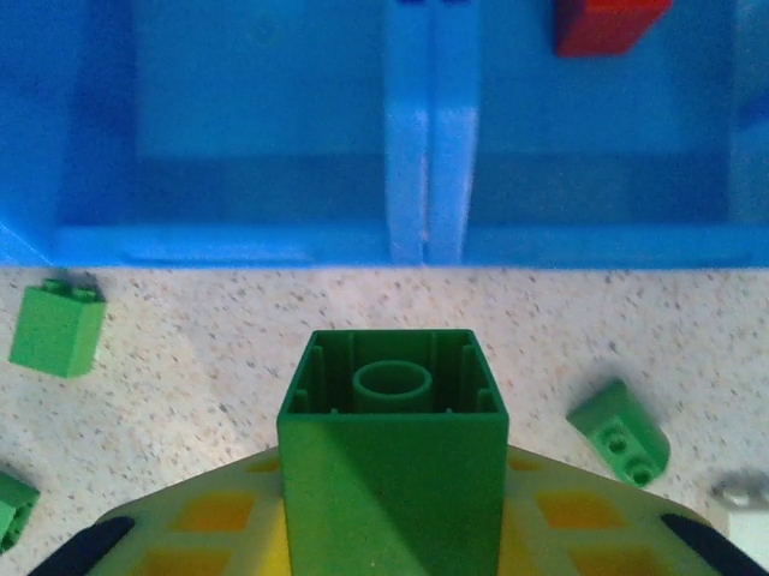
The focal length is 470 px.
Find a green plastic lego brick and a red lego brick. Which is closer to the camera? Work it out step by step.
Green plastic lego brick: at (364, 497), depth ≈ 6.8 cm
Red lego brick: at (591, 27), depth ≈ 19.1 cm
Depths: 6.8 < 19.1
Closer: green plastic lego brick
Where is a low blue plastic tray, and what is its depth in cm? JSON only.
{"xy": [180, 132], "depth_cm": 22.5}
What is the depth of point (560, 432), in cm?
22.2
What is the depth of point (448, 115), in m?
0.112
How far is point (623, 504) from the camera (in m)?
0.065
